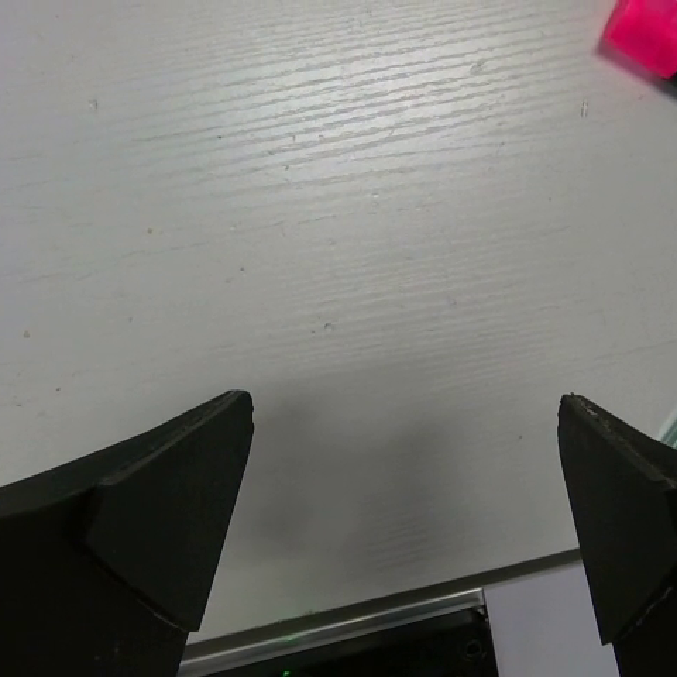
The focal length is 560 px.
left or right of the jaws: the pink tube at (653, 31)
Tell me briefly.
=> Right!
How far ahead of the fingertips, in the direction they point, is the pink tube at (653, 31) in metres? Tell me briefly.
=> Around 0.152 meters forward.
